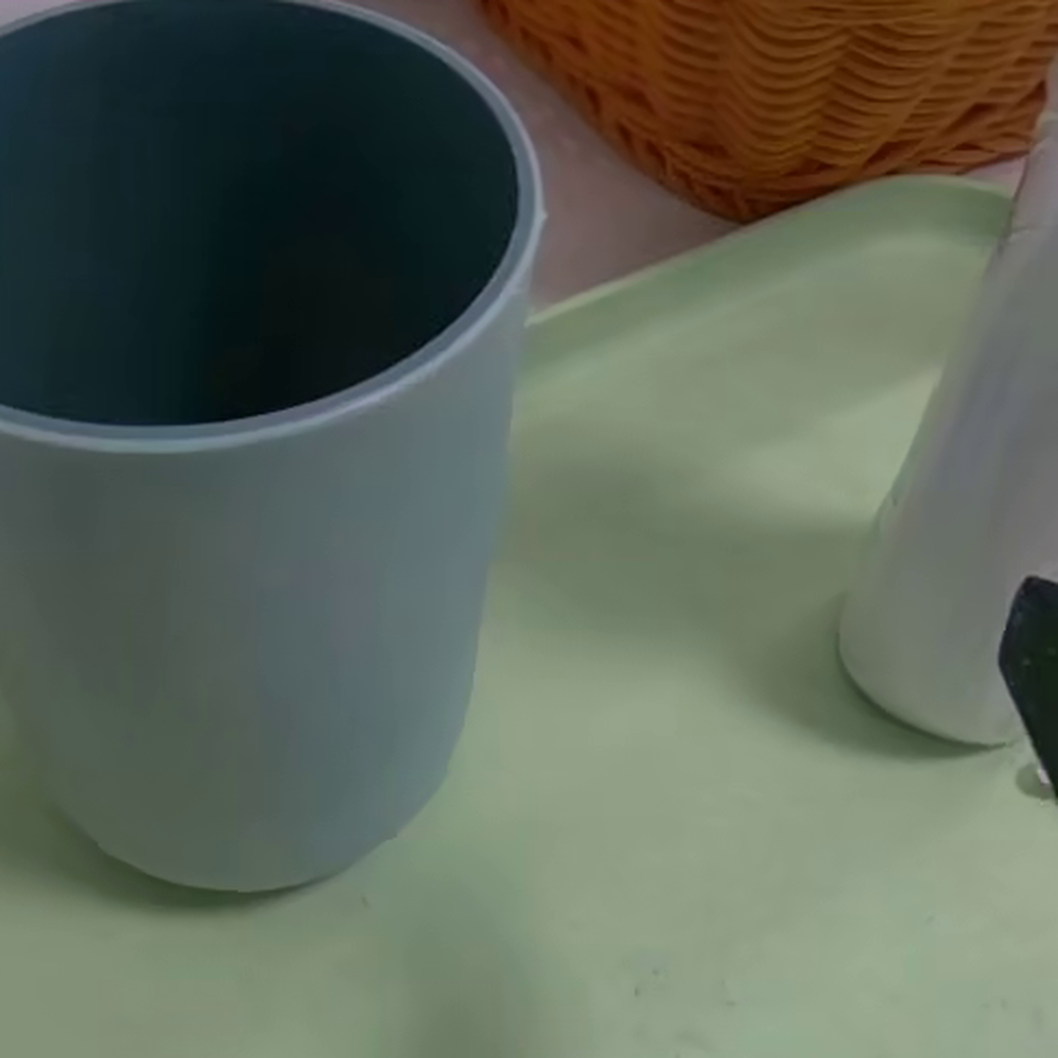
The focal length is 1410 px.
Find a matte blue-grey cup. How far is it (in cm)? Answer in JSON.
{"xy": [217, 515], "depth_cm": 12.9}
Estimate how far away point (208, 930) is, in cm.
21.0
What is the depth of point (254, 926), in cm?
21.0
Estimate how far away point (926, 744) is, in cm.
22.8
